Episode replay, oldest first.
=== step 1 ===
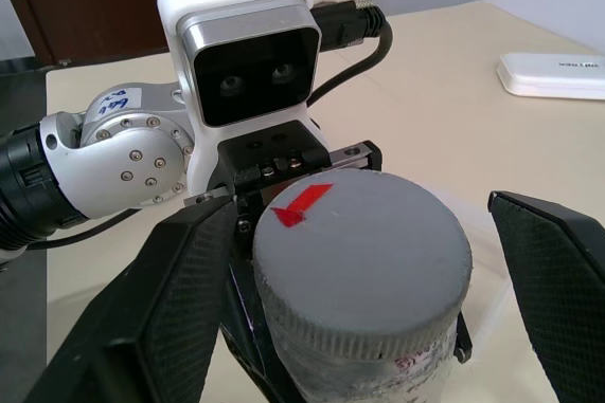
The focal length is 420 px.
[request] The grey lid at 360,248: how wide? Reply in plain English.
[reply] Something like 4.5 centimeters.
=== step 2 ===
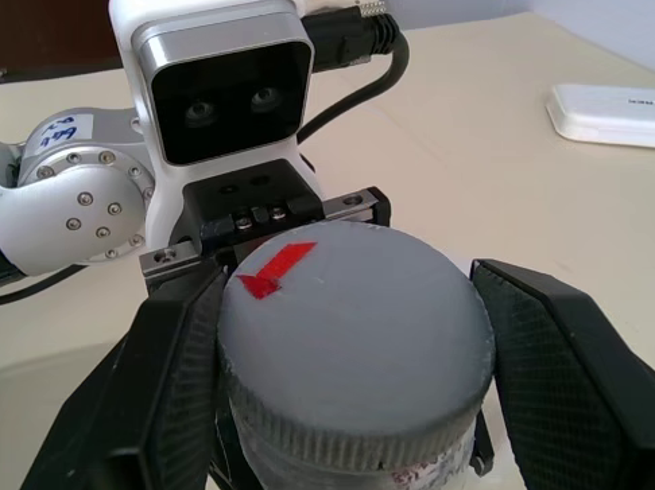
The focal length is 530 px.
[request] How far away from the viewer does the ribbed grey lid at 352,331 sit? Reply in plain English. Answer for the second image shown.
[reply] Roughly 9.0 centimeters.
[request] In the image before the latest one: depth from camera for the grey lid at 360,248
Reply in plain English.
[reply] I'd estimate 8.5 centimeters.
